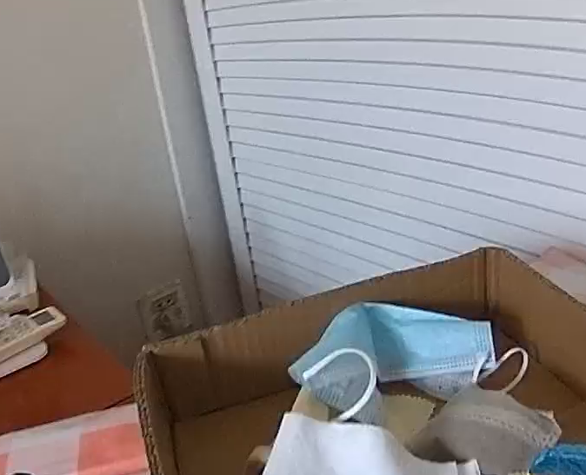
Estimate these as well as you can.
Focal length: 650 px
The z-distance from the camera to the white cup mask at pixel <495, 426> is 12 in.
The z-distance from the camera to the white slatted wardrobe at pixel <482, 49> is 22 in.
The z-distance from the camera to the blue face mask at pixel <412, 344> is 16 in.
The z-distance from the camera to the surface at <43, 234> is 35 in.
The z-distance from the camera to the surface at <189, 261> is 42 in.
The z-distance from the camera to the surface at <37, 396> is 23 in.
